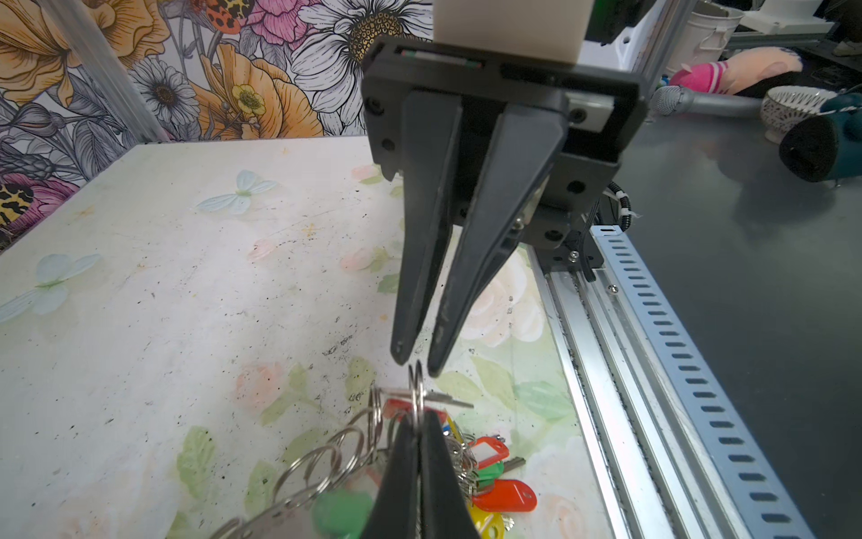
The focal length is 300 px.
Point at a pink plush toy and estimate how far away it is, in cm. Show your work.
Location: (758, 64)
Edges: (732, 56), (739, 91)
Size in pixels = sqrt((739 - 732)^2 + (91 - 56)^2) = 36 px
True size: about 6.2 cm
Distance from the camera = focal length * true size / size in pixels = 300 * 6.2 / 36 = 51.7 cm
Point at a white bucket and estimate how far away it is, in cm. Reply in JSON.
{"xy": [714, 21], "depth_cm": 59.2}
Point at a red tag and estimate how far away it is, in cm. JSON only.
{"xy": [510, 497], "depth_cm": 20.7}
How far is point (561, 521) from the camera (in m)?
0.210
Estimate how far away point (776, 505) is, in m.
0.211
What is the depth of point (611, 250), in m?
0.370
